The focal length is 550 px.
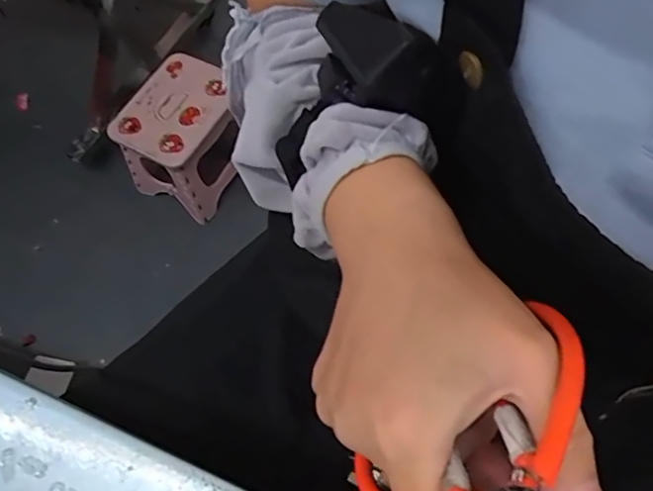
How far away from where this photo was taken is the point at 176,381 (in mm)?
453

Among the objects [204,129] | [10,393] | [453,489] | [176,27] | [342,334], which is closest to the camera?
[453,489]

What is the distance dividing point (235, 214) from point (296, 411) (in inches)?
28.12

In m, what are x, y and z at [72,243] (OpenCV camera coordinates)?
(-0.498, -0.005, 1.081)

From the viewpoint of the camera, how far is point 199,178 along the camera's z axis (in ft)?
3.41

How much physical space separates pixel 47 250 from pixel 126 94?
1.170 feet

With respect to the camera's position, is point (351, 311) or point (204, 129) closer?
point (351, 311)

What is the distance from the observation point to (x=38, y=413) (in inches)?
8.91

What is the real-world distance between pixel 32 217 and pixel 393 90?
1.03 meters

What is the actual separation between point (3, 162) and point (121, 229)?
0.879ft

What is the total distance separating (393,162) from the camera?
0.762 feet

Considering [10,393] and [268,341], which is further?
[268,341]

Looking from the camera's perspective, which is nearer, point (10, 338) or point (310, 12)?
point (310, 12)

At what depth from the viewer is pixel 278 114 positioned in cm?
26.8

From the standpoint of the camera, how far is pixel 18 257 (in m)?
1.06

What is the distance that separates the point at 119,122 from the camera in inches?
37.78

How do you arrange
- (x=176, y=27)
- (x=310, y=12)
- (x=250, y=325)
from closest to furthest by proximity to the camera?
(x=310, y=12), (x=250, y=325), (x=176, y=27)

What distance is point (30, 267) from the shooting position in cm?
105.4

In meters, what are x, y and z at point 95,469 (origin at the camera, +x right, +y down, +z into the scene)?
(-0.090, 0.087, 0.215)

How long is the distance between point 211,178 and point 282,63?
2.702 ft

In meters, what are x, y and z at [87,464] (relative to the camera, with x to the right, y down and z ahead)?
(-0.094, 0.086, 0.216)

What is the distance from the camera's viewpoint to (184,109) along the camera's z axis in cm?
100.6

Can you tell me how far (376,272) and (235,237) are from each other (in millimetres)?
954
